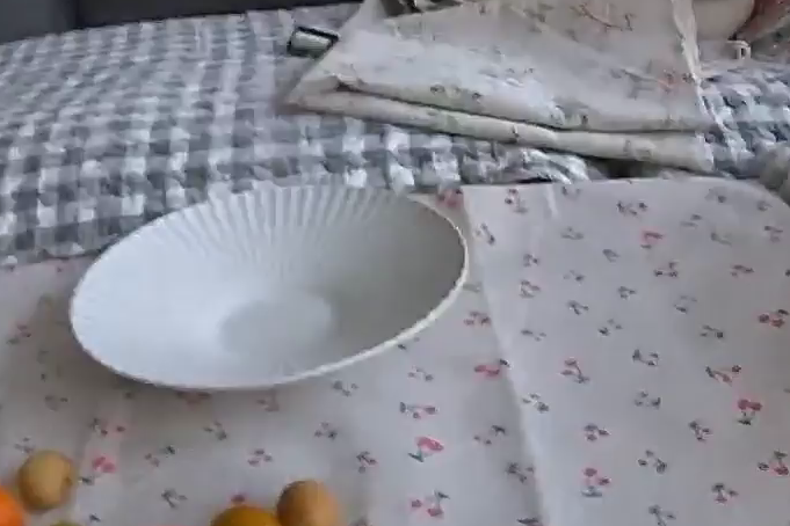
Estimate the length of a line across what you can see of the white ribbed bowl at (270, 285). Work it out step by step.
Real span ≈ 21.4 cm
Opposite edges: (76, 334), (462, 238)
Apparent span = sqrt((462 - 76)^2 + (334 - 238)^2) = 398 px
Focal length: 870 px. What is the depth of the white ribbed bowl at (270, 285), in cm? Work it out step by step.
Depth = focal length * real span / apparent span = 870 * 21.4 / 398 = 46.8 cm
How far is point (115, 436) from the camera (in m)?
0.432
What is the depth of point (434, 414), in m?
0.409
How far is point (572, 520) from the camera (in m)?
0.336
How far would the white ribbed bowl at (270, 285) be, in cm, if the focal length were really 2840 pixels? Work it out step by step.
Depth = focal length * real span / apparent span = 2840 * 21.4 / 398 = 152.7 cm
